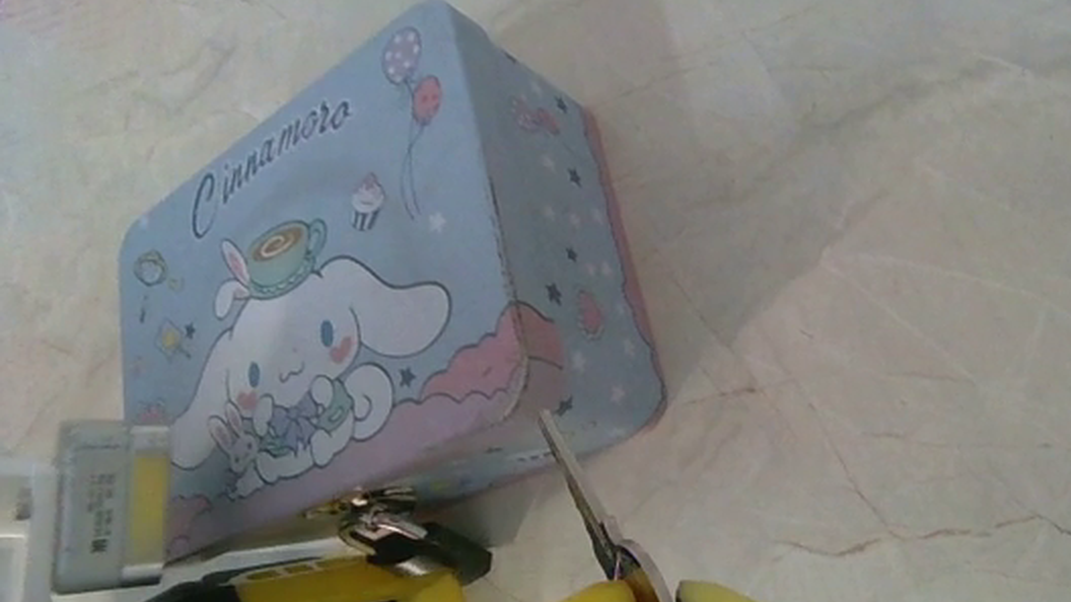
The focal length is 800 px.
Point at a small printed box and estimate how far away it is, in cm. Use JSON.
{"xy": [394, 276], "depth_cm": 21.6}
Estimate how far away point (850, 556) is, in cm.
21.5
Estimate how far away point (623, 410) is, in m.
0.23
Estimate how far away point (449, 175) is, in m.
0.21
